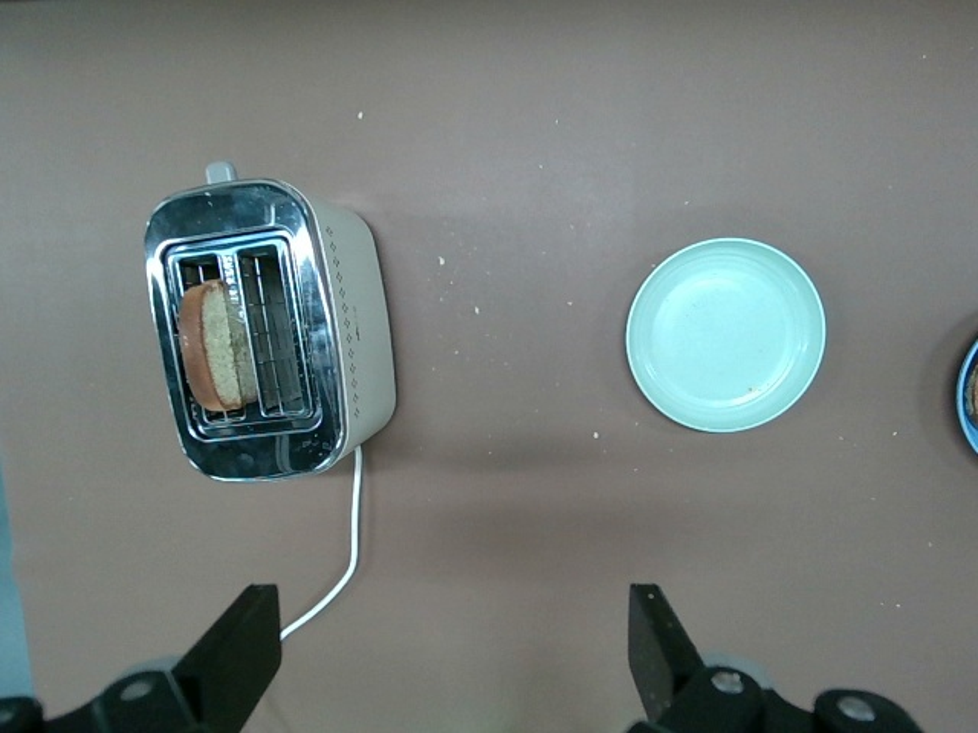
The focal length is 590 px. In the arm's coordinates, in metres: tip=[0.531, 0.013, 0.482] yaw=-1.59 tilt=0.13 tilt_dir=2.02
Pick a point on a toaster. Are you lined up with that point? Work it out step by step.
Toaster: pixel (297, 266)
Where the gripper would land: (537, 364)
Offset right in the picture ≈ -0.181 m
Offset up in the picture ≈ 0.105 m
Picture right, in the arm's axes = (cos(yaw), sin(yaw)) = (cos(-1.59), sin(-1.59)) = (-0.019, -1.000)
Picture up, in the arm's axes = (-sin(yaw), cos(yaw)) = (1.000, -0.019)
Move = offset right · picture right + offset up · picture up = -0.181 · (-0.019, -1.000) + 0.105 · (1.000, -0.019) = (0.108, 0.179) m
Goal = tip + move = (0.531, 0.013) + (0.108, 0.179) = (0.639, 0.192) m
Length of the move = √(0.108² + 0.179²) = 0.209 m
Lined up (within 0.02 m)? 0.209 ≥ 0.02, so no
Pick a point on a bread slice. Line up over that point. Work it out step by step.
Bread slice: pixel (216, 350)
Where the gripper would land: (537, 364)
Offset right in the picture ≈ -0.236 m
Offset up in the picture ≈ 0.041 m
Picture right, in the arm's axes = (cos(yaw), sin(yaw)) = (cos(-1.59), sin(-1.59)) = (-0.019, -1.000)
Picture up, in the arm's axes = (-sin(yaw), cos(yaw)) = (1.000, -0.019)
Move = offset right · picture right + offset up · picture up = -0.236 · (-0.019, -1.000) + 0.041 · (1.000, -0.019) = (0.045, 0.235) m
Goal = tip + move = (0.531, 0.013) + (0.045, 0.235) = (0.576, 0.248) m
Length of the move = √(0.045² + 0.235²) = 0.239 m
Lined up before the move (within 0.02 m)? 0.239 ≥ 0.02, so no
